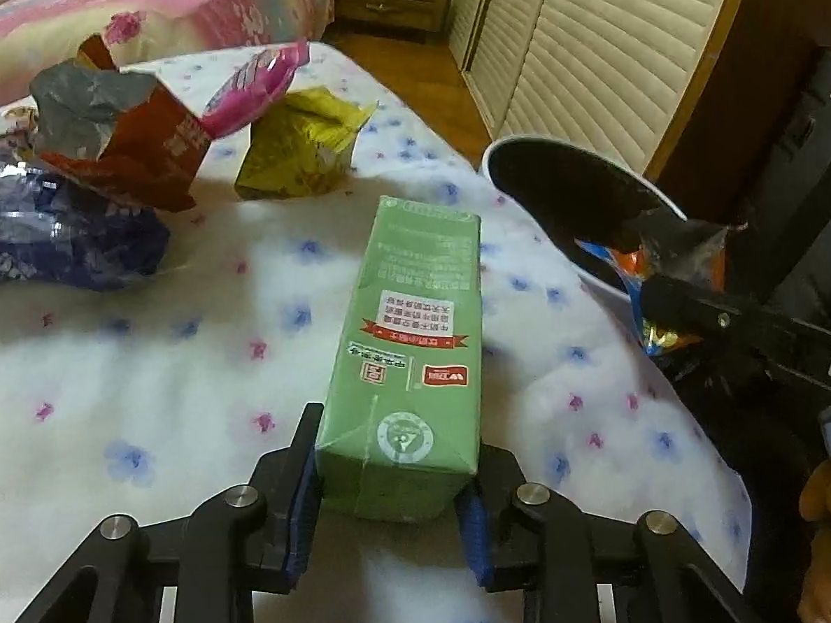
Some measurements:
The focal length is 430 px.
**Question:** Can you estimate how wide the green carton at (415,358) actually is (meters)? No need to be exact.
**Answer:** Somewhere near 0.03 m.

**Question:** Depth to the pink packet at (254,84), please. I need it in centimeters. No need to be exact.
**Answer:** It's 16 cm away.

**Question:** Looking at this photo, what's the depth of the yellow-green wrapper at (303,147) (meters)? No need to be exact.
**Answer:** 0.18 m.

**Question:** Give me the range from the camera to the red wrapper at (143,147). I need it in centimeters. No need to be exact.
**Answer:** Approximately 14 cm.

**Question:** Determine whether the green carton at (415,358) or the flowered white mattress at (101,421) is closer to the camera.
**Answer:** The green carton, I think.

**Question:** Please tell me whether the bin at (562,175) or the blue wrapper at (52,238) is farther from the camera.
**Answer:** Looks like the bin.

